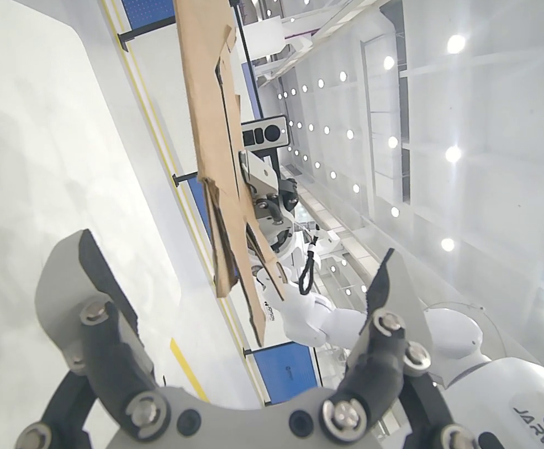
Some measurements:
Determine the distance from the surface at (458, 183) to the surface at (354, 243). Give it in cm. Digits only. 281
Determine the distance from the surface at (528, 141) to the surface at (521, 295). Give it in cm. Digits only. 204
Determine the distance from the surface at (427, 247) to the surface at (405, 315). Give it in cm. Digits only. 565
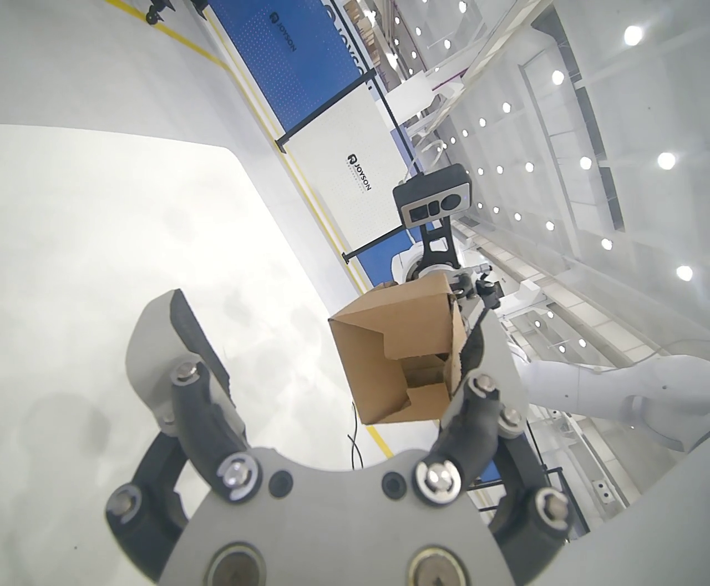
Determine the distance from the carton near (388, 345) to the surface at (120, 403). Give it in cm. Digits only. 22
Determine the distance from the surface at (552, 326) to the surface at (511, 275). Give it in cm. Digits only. 138
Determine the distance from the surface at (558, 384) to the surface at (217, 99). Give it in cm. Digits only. 270
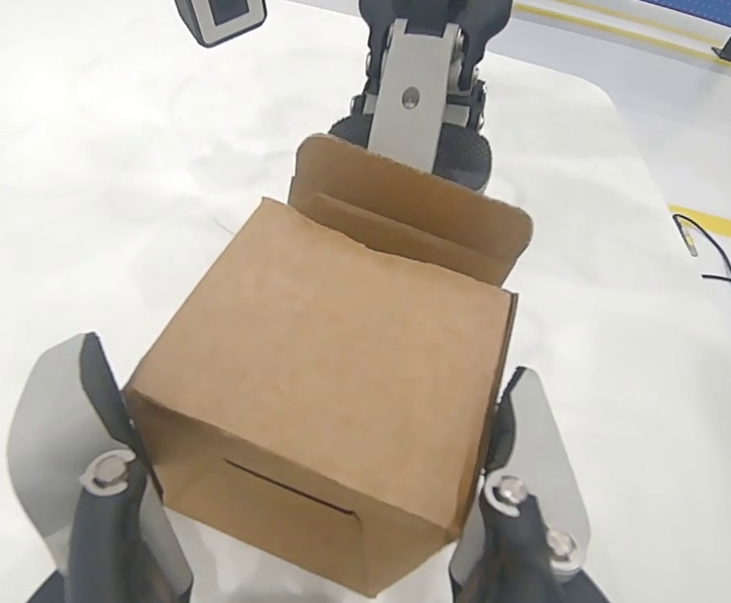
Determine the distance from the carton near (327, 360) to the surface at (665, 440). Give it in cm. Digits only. 19
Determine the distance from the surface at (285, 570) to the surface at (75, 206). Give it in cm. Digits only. 21
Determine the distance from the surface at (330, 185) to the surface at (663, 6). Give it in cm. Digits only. 345
